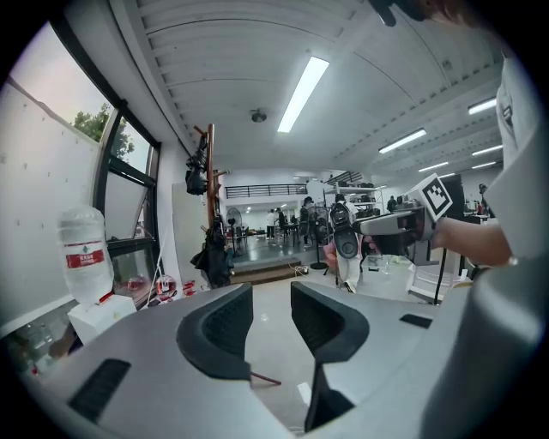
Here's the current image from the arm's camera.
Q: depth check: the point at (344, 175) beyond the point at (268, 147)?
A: Yes
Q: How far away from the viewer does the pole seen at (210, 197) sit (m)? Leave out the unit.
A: 0.56
